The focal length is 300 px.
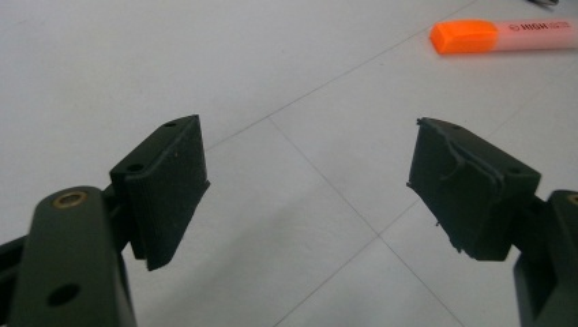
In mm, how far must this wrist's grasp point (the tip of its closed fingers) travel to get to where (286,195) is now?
52

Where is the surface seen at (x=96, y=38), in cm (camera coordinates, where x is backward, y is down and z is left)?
(-21.0, -8.9, 13.8)

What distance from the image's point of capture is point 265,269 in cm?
13.5

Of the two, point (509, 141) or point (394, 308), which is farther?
point (509, 141)

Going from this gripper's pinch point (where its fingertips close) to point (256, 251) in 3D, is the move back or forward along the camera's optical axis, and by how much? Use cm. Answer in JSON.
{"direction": "forward", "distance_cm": 3.2}

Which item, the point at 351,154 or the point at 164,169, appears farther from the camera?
the point at 351,154

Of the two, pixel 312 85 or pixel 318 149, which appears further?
pixel 312 85

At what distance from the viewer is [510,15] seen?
25.0 cm

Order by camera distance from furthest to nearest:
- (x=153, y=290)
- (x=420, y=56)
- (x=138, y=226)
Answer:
(x=420, y=56) > (x=153, y=290) > (x=138, y=226)

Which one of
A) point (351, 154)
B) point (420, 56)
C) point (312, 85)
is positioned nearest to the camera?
point (351, 154)

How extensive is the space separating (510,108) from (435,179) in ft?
0.50

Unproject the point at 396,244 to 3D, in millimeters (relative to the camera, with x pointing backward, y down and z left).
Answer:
(-144, 40, -52)

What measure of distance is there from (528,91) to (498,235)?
18.6 centimetres

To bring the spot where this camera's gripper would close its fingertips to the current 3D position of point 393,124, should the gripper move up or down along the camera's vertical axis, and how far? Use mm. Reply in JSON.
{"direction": "up", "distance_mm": 20}

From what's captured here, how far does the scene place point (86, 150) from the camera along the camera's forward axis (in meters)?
0.16

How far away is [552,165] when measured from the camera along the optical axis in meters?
0.17

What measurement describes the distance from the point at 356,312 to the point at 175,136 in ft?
0.34

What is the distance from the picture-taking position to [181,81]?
0.634ft

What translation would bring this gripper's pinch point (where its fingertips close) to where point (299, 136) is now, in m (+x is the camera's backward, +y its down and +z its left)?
(-0.067, -0.011, -0.001)

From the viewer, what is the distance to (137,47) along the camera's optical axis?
0.21 meters

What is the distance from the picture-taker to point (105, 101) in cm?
18.1

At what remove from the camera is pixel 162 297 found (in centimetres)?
12.7

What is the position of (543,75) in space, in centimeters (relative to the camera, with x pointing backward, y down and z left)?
(-21.4, -6.4, -18.5)

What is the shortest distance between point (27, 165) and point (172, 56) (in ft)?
0.35

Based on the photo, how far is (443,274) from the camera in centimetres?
13.8

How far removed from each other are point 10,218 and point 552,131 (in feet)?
1.01

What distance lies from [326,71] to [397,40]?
0.07 meters
